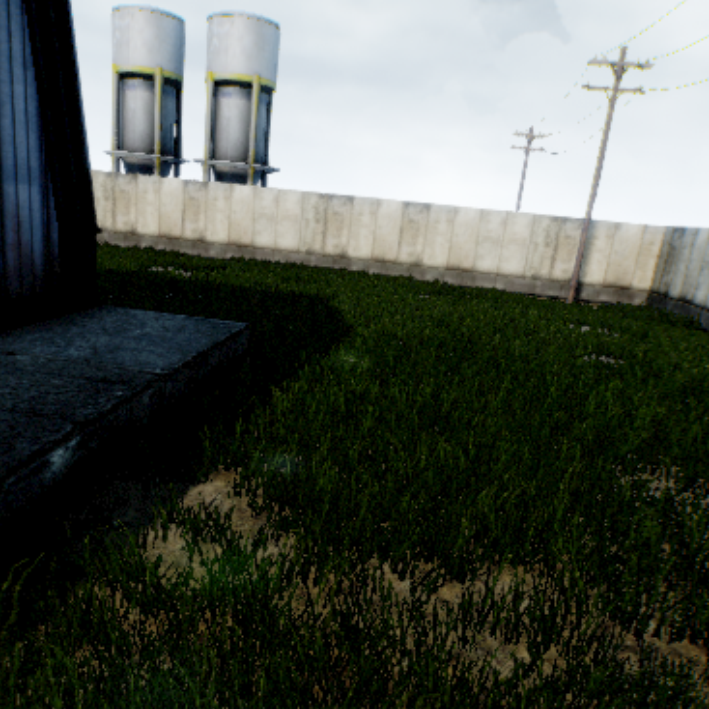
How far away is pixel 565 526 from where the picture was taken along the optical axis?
6072 mm

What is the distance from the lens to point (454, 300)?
2412 cm

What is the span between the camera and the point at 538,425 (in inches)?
353

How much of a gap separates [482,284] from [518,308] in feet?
30.1

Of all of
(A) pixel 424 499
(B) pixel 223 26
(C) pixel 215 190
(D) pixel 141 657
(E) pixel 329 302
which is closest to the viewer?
(D) pixel 141 657

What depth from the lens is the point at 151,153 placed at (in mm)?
37483

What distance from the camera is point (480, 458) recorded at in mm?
7218

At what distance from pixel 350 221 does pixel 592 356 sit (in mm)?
16798

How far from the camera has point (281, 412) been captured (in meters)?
8.66

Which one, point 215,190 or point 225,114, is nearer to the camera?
point 215,190

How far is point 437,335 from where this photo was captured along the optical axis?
1523 centimetres

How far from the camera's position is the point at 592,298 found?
3042 cm

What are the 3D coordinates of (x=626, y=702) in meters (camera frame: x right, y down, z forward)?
(1.68, 2.15, 3.76)

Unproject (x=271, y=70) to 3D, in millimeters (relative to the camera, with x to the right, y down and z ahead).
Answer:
(-4876, -16101, 36488)

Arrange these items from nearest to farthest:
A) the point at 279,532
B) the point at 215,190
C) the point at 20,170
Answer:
the point at 279,532 < the point at 20,170 < the point at 215,190

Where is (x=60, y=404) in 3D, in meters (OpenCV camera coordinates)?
(-3.21, 0.55, 6.54)

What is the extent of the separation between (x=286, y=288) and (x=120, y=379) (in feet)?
45.7

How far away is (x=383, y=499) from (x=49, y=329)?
267 inches

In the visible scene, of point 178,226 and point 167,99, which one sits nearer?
point 178,226

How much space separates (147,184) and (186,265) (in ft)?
27.5

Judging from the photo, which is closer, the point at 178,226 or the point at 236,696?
the point at 236,696

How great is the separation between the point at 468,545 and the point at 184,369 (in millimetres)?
5038

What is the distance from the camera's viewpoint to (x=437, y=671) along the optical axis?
12.4 feet
